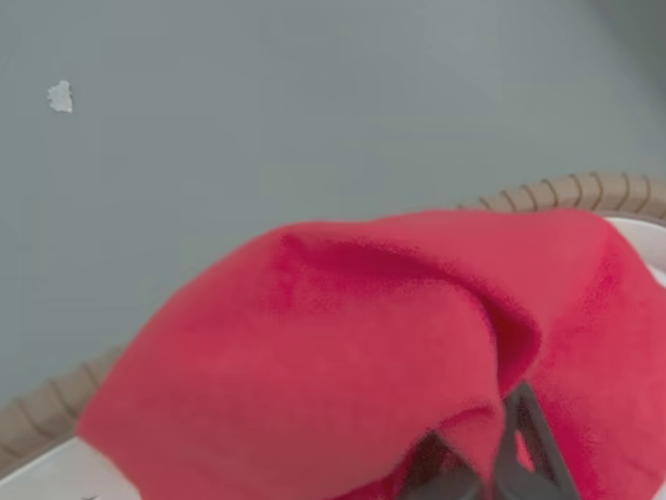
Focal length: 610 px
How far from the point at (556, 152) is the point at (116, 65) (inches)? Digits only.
9
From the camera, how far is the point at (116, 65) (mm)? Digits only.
330
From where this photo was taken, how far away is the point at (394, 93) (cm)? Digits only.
33
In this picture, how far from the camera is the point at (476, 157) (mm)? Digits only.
317
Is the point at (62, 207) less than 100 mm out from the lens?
No
